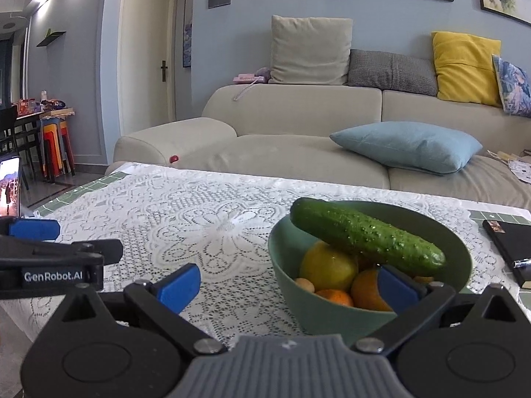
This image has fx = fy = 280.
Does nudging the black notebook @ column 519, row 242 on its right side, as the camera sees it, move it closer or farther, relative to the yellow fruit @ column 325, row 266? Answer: closer
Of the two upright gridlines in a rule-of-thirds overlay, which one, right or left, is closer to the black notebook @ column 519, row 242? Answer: right
